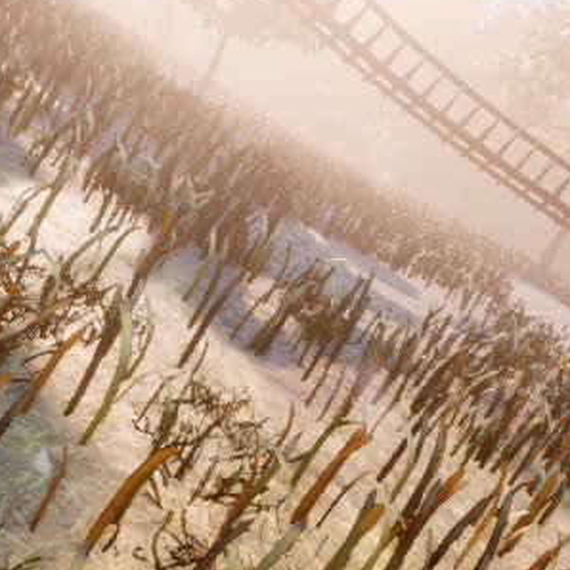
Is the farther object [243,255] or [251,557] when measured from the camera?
[243,255]

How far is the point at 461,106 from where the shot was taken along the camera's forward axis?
69.3 metres

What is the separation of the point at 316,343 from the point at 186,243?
236 cm

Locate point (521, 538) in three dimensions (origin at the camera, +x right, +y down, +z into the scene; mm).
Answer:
(2694, 2871, 6707)

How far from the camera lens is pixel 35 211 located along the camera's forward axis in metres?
7.60

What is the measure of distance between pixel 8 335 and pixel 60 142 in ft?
18.5

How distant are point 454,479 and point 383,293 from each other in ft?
29.3

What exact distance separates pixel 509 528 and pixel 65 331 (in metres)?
5.16

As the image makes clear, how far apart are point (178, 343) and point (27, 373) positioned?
6.36ft

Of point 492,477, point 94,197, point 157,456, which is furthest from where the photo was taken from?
point 94,197

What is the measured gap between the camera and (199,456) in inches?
193

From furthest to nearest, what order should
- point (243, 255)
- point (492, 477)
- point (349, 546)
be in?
point (243, 255) > point (492, 477) > point (349, 546)

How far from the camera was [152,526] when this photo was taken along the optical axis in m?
4.39

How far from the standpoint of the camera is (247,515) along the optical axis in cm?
493

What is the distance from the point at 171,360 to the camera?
635 cm

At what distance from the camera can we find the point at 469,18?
2922 inches

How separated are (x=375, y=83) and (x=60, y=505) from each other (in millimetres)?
20201

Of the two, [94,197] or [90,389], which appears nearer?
[90,389]

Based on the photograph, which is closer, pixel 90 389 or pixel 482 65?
pixel 90 389

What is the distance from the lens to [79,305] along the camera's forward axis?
6180 millimetres

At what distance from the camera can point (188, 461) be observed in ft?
15.7

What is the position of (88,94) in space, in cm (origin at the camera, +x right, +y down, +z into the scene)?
(-327, -329, 1104)

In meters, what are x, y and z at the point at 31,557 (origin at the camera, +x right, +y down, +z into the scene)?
(-1.35, 1.49, 3.66)
